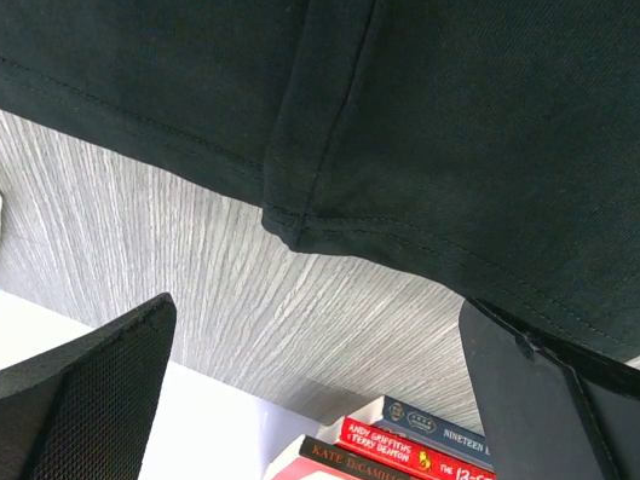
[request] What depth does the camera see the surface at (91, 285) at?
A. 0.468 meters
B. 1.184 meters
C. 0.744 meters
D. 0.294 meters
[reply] D
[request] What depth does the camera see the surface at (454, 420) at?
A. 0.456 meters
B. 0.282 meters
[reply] B
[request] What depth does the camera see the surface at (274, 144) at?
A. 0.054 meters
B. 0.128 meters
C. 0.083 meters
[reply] B
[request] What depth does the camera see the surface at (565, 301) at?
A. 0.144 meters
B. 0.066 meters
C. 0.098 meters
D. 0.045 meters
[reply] A
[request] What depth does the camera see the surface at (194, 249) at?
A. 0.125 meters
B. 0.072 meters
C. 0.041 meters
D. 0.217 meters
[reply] D
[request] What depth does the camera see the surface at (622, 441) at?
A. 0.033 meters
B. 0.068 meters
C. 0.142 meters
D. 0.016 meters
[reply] B
